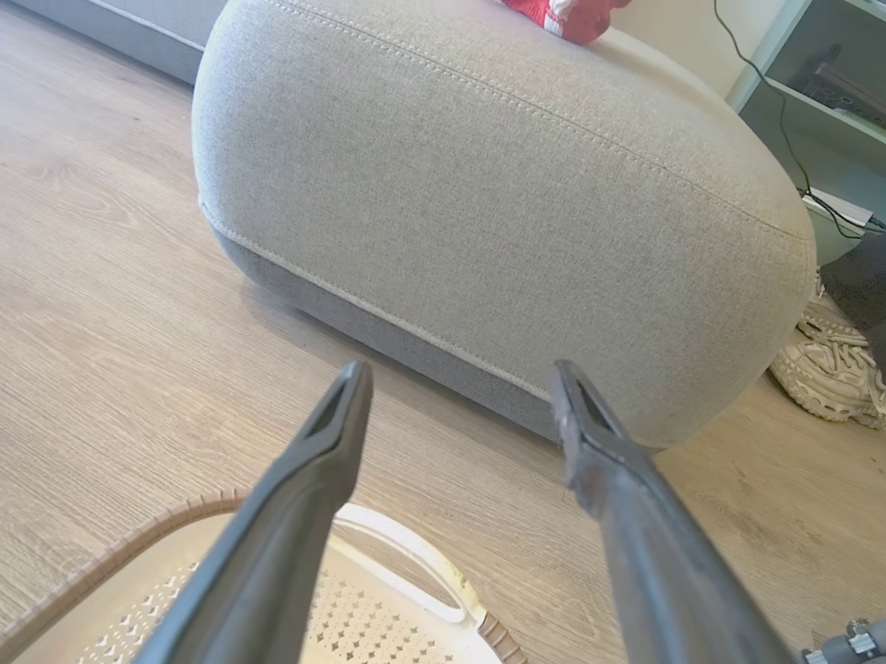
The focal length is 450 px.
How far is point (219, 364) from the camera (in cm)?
47.8
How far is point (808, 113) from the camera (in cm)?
129.2
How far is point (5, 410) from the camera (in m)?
0.371
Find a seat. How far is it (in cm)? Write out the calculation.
Location: (488, 185)
Edge pixels: (208, 41), (783, 339)
Apparent size = sqrt((783 - 208)^2 + (339 - 41)^2) = 648 px
True size ≈ 53.3 cm
Distance = focal length * true size / apparent size = 450 * 53.3 / 648 = 37.0 cm
